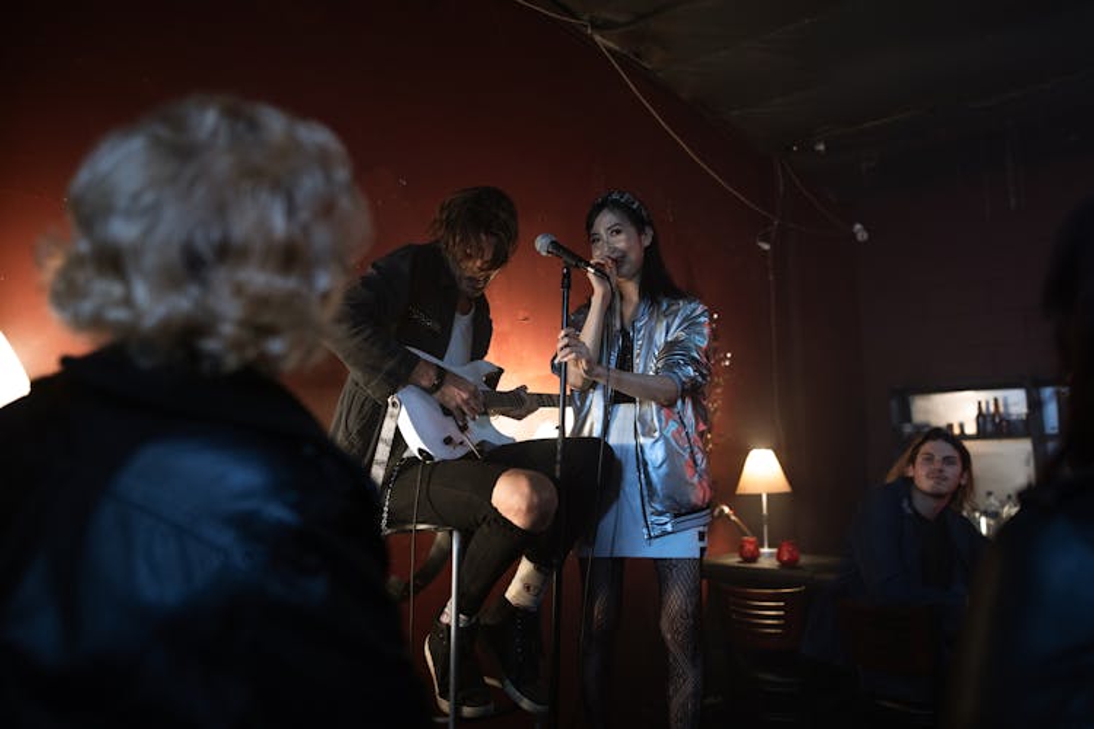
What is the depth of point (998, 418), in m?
6.348
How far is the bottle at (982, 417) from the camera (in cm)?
641.8
